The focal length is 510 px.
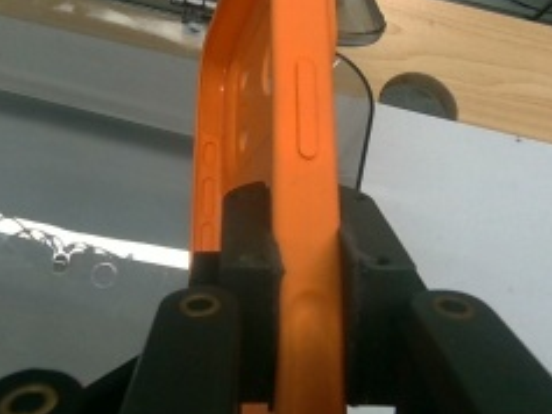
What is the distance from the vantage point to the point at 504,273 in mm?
270

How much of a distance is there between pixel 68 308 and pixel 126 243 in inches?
1.61

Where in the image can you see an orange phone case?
(276, 98)

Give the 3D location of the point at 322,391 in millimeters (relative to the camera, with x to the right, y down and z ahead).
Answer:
(7, 27, 75)

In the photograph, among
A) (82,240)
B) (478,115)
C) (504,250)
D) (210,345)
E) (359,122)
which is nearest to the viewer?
(210,345)

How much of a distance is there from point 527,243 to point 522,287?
24 mm

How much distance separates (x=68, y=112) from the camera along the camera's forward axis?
0.869 ft

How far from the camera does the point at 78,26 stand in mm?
281

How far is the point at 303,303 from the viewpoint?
0.079 meters

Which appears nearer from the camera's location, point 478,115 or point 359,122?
point 359,122

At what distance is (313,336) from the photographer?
0.077 metres

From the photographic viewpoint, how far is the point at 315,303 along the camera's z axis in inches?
3.13

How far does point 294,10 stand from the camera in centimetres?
9.6

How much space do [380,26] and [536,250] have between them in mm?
154

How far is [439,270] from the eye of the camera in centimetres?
26.6

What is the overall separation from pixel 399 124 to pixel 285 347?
0.761ft

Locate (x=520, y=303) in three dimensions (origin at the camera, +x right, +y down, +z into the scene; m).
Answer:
(0.125, 0.049, 0.266)

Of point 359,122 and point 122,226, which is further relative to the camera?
point 122,226
